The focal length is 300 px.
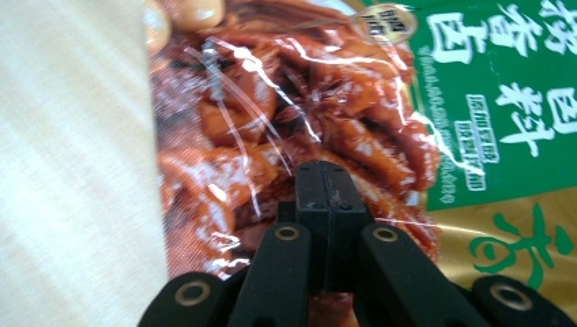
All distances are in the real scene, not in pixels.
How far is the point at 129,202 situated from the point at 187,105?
0.130ft

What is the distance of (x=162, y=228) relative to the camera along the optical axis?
4.07 inches

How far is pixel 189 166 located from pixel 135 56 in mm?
52

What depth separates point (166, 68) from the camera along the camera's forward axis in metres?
0.119

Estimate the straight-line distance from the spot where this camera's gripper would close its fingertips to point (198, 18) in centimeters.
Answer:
8.3

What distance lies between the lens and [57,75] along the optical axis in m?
0.113

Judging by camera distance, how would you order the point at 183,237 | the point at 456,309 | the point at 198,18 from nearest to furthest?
the point at 456,309 → the point at 183,237 → the point at 198,18

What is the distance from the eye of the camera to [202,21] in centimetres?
12.3

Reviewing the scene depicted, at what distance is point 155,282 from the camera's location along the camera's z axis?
99mm

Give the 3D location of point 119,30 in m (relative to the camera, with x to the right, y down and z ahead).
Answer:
(-0.070, -0.055, 0.121)

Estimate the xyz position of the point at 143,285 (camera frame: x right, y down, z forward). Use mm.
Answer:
(-48, 41, 98)

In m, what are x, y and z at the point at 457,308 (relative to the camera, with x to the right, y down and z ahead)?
(0.028, 0.024, 0.049)

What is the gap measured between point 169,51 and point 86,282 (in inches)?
3.56

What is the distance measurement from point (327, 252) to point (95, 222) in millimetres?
80

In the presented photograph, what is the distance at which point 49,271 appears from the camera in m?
0.096

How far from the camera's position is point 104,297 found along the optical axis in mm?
96

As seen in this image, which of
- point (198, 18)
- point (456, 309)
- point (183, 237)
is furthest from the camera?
point (198, 18)

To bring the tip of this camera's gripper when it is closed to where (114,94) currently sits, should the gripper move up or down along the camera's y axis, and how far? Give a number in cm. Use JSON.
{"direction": "up", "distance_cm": 3.3}

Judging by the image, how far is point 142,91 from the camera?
11.5cm

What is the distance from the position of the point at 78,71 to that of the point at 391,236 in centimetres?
12.7

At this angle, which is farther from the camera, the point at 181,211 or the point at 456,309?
the point at 181,211

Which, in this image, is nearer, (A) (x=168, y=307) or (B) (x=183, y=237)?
(A) (x=168, y=307)

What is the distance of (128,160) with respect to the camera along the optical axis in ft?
0.354

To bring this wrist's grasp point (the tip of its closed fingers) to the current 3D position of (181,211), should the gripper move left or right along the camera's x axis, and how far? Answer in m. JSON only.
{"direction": "left", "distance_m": 0.047}

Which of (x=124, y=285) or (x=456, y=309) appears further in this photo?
(x=124, y=285)

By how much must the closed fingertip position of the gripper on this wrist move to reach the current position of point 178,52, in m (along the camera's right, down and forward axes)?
(-0.054, -0.052, 0.009)

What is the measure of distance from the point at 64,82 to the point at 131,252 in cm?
7.1
